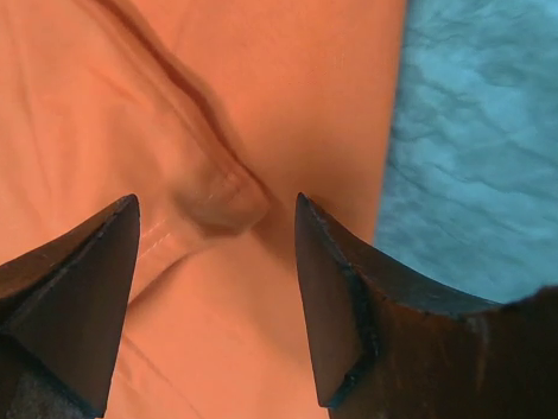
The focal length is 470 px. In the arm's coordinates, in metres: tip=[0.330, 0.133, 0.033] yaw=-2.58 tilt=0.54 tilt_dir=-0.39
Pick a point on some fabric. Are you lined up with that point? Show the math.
Fabric: pixel (73, 38)
Where the gripper would land: (229, 186)
Error right in the picture ≈ -0.058 m
Error up in the picture ≈ 0.046 m
Picture right, in the arm's axes = (cos(yaw), sin(yaw)) = (cos(-2.58), sin(-2.58)) = (-0.846, -0.533)
Picture up, in the arm's axes = (-sin(yaw), cos(yaw)) = (0.533, -0.846)
Move = error right · picture right + error up · picture up = -0.058 · (-0.846, -0.533) + 0.046 · (0.533, -0.846) = (0.074, -0.008) m
New position = tip + move = (0.330, 0.133) + (0.074, -0.008) = (0.404, 0.125) m
Distance to move = √(0.074² + (-0.008)²) = 0.074 m
Lined up (within 0.02 m)? 0.074 ≥ 0.02, so no
